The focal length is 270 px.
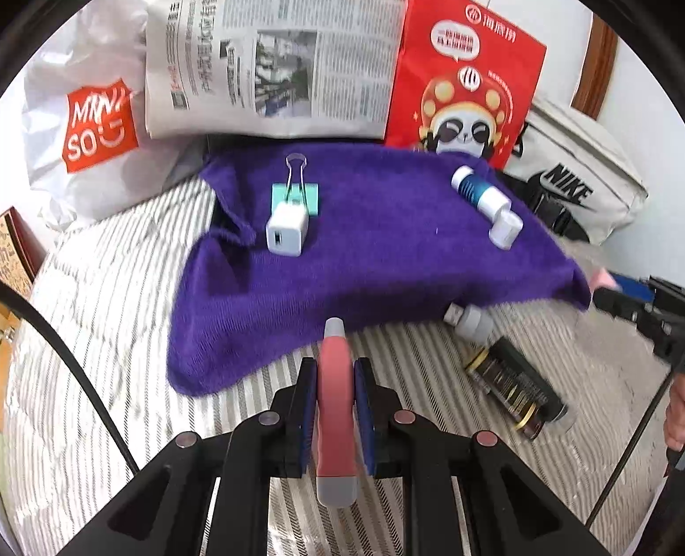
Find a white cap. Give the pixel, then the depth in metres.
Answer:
[507, 227], 0.238 metres

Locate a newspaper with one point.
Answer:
(273, 66)

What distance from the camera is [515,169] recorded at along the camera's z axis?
0.361 meters

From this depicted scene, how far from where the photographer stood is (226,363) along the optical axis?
5.27 inches

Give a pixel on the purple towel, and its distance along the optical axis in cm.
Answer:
(383, 255), 21.5 cm

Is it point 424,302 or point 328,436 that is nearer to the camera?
point 328,436

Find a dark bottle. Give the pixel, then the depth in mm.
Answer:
(513, 388), 142 mm

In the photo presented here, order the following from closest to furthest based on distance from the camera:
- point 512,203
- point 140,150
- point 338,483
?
point 338,483 → point 140,150 → point 512,203

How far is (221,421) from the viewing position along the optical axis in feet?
0.400

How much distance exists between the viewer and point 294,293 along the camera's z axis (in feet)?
0.458

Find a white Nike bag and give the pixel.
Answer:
(577,185)

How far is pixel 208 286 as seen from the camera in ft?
0.445

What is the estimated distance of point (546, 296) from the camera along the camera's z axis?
21.4cm

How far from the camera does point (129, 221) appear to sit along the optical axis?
0.715 ft

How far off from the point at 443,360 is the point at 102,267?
29.6 cm

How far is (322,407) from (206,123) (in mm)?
219

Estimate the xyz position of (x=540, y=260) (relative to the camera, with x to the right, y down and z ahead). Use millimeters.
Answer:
(219, -24, 241)

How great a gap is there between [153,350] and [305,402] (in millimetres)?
124

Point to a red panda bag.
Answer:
(467, 79)

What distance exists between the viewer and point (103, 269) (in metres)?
0.174

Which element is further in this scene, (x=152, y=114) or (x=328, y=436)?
(x=152, y=114)

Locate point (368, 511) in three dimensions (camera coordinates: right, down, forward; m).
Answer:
(0.014, 0.119, 0.100)

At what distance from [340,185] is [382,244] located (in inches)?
3.66
